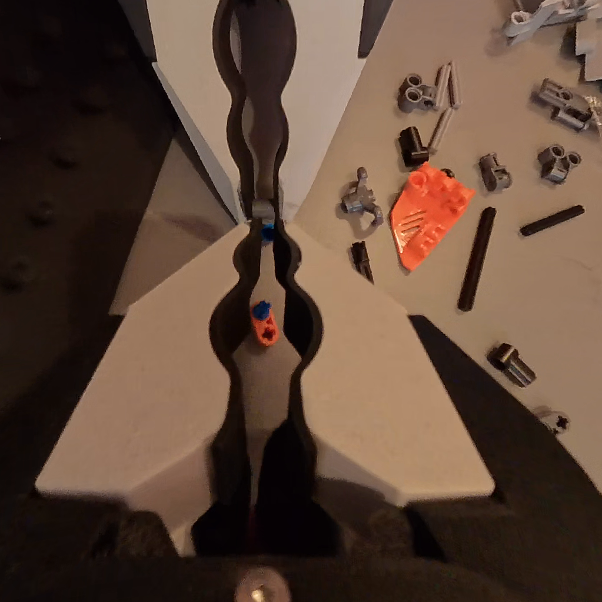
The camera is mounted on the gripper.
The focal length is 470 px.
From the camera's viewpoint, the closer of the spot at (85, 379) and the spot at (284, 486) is the spot at (85, 379).
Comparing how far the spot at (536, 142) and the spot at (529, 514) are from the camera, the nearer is the spot at (529, 514).
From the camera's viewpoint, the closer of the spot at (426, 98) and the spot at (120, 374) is the spot at (120, 374).
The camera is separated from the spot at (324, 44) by 13.1 cm.
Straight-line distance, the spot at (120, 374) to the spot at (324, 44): 10.7 cm.
